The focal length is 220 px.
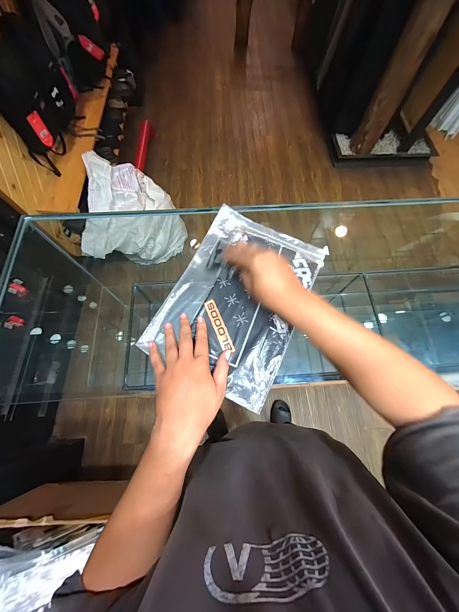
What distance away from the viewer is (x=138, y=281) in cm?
188.2

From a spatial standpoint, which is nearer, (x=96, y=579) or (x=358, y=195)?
(x=96, y=579)

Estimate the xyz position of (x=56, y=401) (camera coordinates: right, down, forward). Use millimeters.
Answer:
(-1127, 621, 1464)

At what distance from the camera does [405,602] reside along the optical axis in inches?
6.51

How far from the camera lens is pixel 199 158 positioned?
2.384 m

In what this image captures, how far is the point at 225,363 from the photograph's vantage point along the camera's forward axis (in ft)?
1.254

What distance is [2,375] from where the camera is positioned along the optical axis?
1.128 m

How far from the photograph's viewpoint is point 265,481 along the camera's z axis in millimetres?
310

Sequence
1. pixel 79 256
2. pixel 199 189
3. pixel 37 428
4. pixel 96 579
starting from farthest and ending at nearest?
1. pixel 199 189
2. pixel 79 256
3. pixel 37 428
4. pixel 96 579

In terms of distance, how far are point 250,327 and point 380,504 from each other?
0.279 meters

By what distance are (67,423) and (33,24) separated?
2.293 meters

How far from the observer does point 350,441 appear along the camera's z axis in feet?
4.710

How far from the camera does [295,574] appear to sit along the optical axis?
7.91 inches

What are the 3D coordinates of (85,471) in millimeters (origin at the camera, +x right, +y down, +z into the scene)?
(-877, 1010, 1372)

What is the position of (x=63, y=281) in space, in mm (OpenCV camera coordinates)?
(-1089, -163, 1479)

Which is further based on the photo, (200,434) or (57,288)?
(57,288)

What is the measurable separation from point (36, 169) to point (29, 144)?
0.395 ft

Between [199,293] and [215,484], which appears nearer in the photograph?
[215,484]

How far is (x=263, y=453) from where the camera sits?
1.218 feet

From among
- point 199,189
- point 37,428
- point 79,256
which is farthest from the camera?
point 199,189

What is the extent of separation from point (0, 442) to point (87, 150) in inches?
67.24

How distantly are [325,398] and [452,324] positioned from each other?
87.3cm

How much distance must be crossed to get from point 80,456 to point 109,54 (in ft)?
9.739
